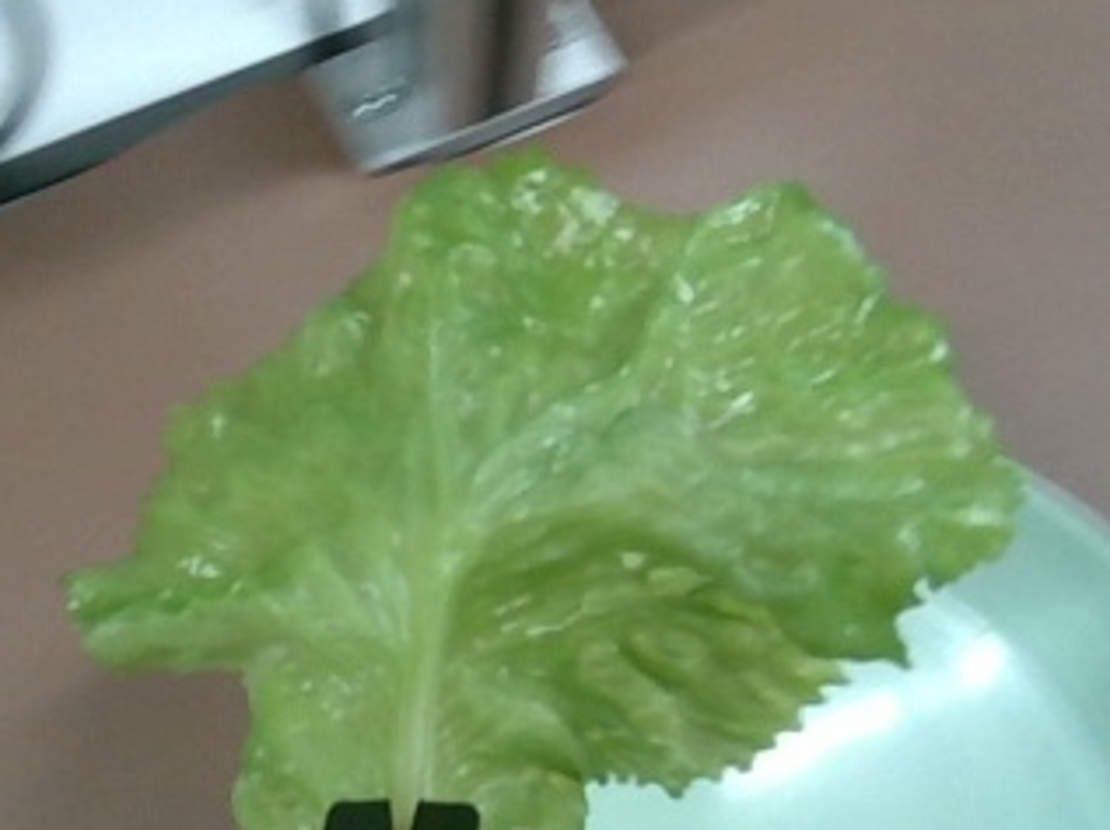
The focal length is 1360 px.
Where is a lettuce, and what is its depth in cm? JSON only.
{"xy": [579, 492], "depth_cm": 19.3}
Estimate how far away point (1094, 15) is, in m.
0.430
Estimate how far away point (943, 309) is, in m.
0.386
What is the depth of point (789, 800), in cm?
32.0
